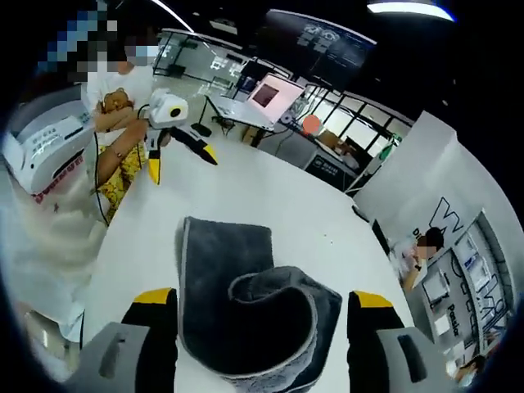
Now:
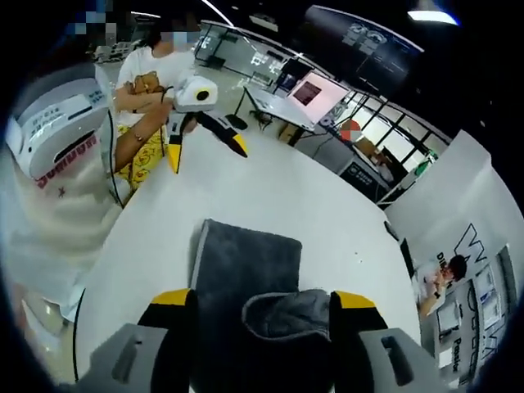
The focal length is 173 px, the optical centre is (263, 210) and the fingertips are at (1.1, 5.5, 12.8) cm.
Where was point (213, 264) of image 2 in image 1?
[197, 254]
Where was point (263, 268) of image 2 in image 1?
[241, 253]
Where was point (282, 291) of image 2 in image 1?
[261, 271]
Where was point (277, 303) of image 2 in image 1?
[257, 276]
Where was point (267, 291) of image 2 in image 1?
[247, 272]
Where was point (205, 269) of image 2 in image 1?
[192, 259]
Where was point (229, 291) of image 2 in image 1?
[215, 276]
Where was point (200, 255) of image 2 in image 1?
[185, 248]
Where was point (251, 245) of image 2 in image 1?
[228, 235]
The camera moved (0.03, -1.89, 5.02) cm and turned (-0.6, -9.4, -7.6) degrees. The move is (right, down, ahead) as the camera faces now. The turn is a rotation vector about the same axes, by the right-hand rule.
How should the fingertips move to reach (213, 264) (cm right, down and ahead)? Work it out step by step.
Same point in image 1: (197, 254)
Lens distortion: small
With the camera's turn undone = (197, 254) rotated by (0.6, 9.4, 7.6) degrees = (223, 243)
Disparity in y = 243 - 264 = -21 px
Pixels from centre = 243 - 210 = 33 px
Depth = (focal length * move down - pixels from centre * move ahead) / disparity = (173 * (-1.89) - 33 * 5.02) / (-21) = (-326.97 - 165.66) / (-21) = -492.63 / (-21) = 23.5 cm
Right of the camera: about -7.2 cm
Down from the camera: about 7.8 cm
From the fingertips = (right, down, depth) - fingertips = (-7.2, 7.8, 23.5) - (1.1, 5.5, 12.8) = (-8.3, 2.3, 10.7) cm
Would the fingertips close on that exact spot? no
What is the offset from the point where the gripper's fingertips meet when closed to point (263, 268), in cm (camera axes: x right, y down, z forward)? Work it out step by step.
Same point in image 1: (241, 253)
Lens distortion: small
With the camera's turn undone = (241, 253) rotated by (0.6, 9.4, 7.6) degrees = (264, 249)
Disparity in y = 249 - 268 = -19 px
Pixels from centre = 249 - 210 = 39 px
Depth = (focal length * move down - pixels from centre * move ahead) / disparity = (173 * (-1.89) - 39 * 5.02) / (-19) = (-326.97 - 195.78) / (-19) = -522.75 / (-19) = 27.5 cm
Right of the camera: about 0.0 cm
Down from the camera: about 9.5 cm
From the fingertips = (right, down, depth) - fingertips = (0.0, 9.5, 27.5) - (1.1, 5.5, 12.8) = (-1.1, 4.0, 14.7) cm
Would the fingertips close on that exact spot? no
